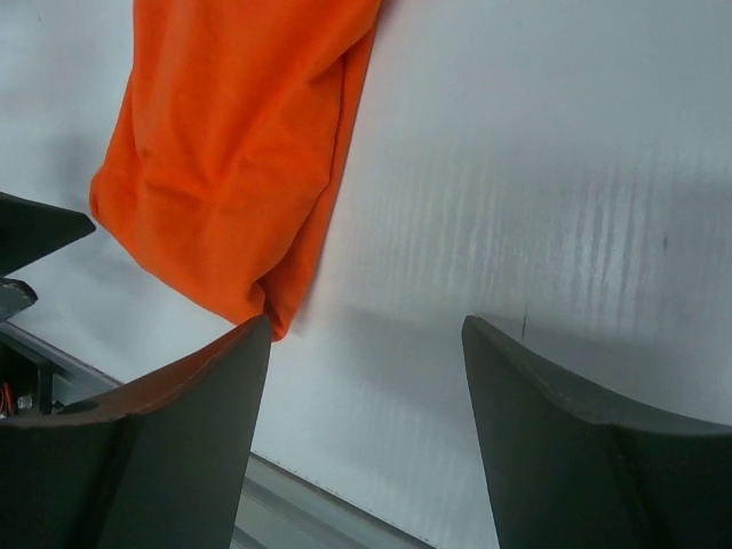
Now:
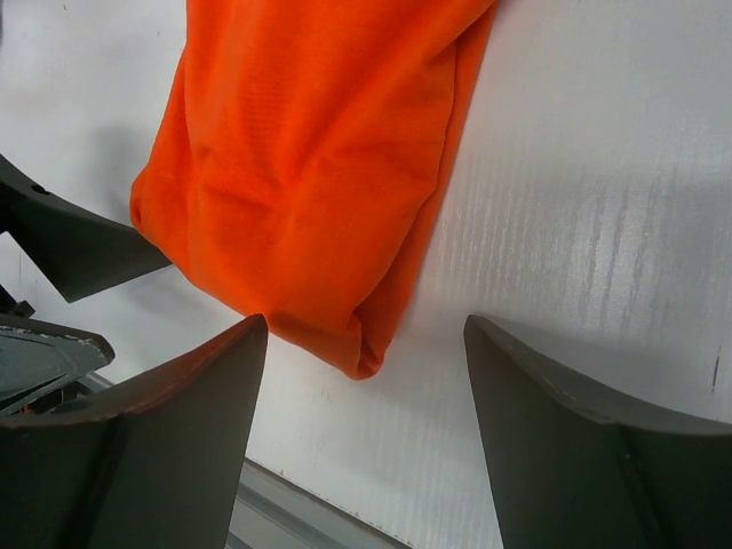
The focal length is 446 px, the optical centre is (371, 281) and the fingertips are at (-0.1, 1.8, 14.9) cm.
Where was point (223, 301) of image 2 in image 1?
[163, 280]
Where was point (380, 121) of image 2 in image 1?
[282, 128]
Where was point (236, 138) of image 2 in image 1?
[170, 142]
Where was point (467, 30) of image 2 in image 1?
[346, 52]
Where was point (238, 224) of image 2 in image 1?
[174, 215]
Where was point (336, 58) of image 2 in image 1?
[247, 76]
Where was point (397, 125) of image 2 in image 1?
[295, 131]
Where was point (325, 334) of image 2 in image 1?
[239, 305]
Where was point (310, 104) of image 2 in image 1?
[229, 113]
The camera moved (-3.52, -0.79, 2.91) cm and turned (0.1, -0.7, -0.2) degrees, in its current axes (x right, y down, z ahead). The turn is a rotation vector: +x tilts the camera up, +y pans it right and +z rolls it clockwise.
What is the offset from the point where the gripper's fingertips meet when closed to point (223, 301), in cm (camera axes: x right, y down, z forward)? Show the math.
Same point in image 1: (163, 280)
Lens distortion: small
Without the rotation = (163, 280) rotated by (-0.1, 0.7, 0.2) degrees = (170, 280)
Shift in x = 170 - 223 = -53 px
Pixels from centre = 170 - 371 = -201 px
Depth = (focal length * move right - pixels from centre * move ahead) / shift = (446 * (-3.52) - (-201) * 2.91) / (-53) = (-1569.92 - (-584.91)) / (-53) = -985.01 / (-53) = 18.6 cm
Right of the camera = (x - centre x) * depth / focal length = (223 - 371) * 18.6 / 446 = -6.2 cm
Down from the camera = (y - centre y) * depth / focal length = (301 - 281) * 18.6 / 446 = 0.8 cm
Offset = (right, down, depth) - fingertips = (-6.2, 0.8, 18.6) - (-0.1, 1.8, 14.9) = (-6.1, -1.0, 3.7) cm
Is that point where the fingertips would close? no
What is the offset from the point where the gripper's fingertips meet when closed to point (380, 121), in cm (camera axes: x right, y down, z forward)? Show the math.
Same point in image 1: (282, 128)
Lens distortion: small
Without the rotation = (282, 128) rotated by (-0.1, 0.7, 0.2) degrees = (288, 129)
Shift in x = 288 - 380 = -92 px
Pixels from centre = 288 - 371 = -83 px
Depth = (focal length * move right - pixels from centre * move ahead) / shift = (446 * (-3.52) - (-83) * 2.91) / (-92) = (-1569.92 - (-241.53)) / (-92) = -1328.39 / (-92) = 14.4 cm
Right of the camera = (x - centre x) * depth / focal length = (380 - 371) * 14.4 / 446 = 0.3 cm
Down from the camera = (y - centre y) * depth / focal length = (121 - 281) * 14.4 / 446 = -5.2 cm
Offset = (right, down, depth) - fingertips = (0.3, -5.2, 14.4) - (-0.1, 1.8, 14.9) = (0.4, -7.0, -0.5) cm
Is that point where the fingertips would close? no
